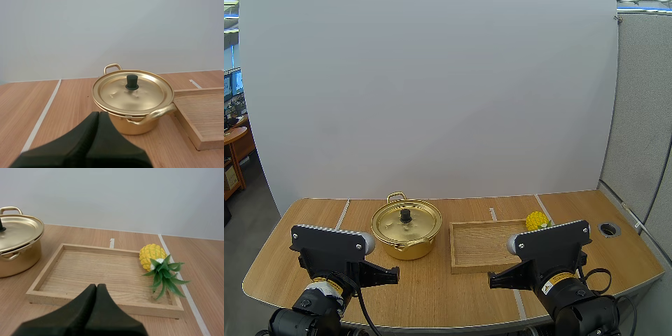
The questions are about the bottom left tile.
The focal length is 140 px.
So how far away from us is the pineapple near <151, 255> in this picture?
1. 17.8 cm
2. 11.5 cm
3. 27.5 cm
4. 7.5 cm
3.
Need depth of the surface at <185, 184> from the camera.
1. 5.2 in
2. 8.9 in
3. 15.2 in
3.
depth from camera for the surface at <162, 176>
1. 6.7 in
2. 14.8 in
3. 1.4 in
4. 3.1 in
2.
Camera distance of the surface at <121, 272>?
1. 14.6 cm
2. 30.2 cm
2.
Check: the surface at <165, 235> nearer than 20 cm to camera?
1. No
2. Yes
1.
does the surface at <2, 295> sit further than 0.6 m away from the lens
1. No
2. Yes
1.
